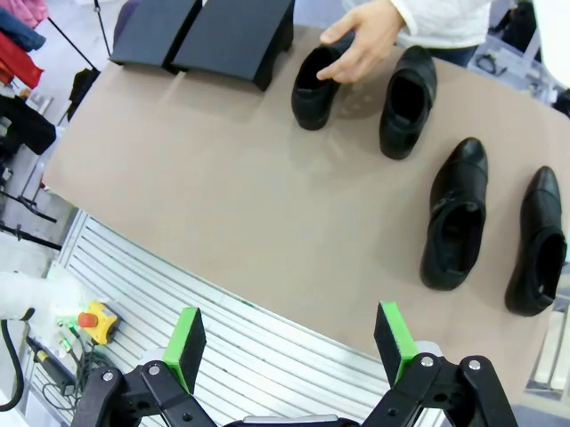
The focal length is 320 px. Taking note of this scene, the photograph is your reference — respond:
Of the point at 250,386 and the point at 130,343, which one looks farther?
the point at 130,343

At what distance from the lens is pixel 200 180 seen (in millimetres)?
600

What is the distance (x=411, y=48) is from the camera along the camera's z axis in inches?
20.88

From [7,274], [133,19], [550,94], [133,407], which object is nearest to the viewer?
[133,407]

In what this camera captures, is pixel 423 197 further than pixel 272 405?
No

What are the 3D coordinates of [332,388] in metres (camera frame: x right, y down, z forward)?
(0.096, 0.336, 0.573)

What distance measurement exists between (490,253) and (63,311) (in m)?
0.92

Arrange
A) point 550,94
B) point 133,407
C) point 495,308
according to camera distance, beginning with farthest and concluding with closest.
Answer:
point 550,94 > point 495,308 > point 133,407

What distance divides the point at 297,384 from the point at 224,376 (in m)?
0.16

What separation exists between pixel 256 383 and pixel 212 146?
0.49 meters

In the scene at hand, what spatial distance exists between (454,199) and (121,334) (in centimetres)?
76.2

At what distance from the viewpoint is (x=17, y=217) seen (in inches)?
75.43

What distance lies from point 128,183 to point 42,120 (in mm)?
1565

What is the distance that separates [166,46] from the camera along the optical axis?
0.64 m

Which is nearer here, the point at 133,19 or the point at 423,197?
the point at 423,197

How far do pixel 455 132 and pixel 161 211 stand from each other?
0.58 m

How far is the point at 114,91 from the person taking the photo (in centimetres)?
73.3

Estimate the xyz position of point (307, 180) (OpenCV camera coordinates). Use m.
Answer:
(0.041, -0.065, 0.559)

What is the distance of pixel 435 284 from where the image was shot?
1.435 ft

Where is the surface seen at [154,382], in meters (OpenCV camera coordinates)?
(-0.041, 0.052, 0.087)

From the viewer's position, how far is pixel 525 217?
1.444 ft

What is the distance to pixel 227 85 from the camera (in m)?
0.65

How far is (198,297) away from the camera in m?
0.68
